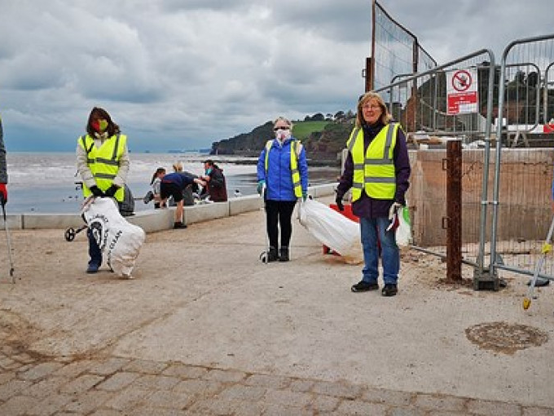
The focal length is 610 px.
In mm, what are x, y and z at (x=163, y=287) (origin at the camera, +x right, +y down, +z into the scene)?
(-1080, 755, 5836)

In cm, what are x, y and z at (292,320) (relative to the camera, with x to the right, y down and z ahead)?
(11, 84, 462)

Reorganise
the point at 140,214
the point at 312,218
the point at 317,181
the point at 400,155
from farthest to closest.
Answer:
1. the point at 317,181
2. the point at 140,214
3. the point at 312,218
4. the point at 400,155

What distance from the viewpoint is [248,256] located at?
7.69m

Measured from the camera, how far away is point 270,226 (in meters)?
7.38

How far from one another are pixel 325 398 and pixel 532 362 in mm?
1319

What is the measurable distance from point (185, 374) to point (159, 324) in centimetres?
104

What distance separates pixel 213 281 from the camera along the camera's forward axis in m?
6.05

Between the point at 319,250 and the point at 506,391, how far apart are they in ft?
16.3

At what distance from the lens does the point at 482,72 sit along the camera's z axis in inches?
249

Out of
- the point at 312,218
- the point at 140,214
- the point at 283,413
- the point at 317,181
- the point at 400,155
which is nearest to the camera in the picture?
the point at 283,413

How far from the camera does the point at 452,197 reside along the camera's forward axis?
5.59 m

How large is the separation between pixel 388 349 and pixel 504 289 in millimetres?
1970

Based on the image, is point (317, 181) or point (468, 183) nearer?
point (468, 183)

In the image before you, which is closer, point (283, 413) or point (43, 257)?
point (283, 413)

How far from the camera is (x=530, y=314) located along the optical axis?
4610 mm

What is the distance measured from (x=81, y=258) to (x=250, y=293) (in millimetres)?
3137

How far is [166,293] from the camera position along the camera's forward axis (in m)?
5.59

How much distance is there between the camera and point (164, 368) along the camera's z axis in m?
3.76

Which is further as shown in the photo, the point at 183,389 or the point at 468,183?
the point at 468,183

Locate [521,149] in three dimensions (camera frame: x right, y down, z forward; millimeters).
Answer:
(2876, -686, 7219)

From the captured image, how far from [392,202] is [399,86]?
10.5 ft

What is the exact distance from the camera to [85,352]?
4.10 meters
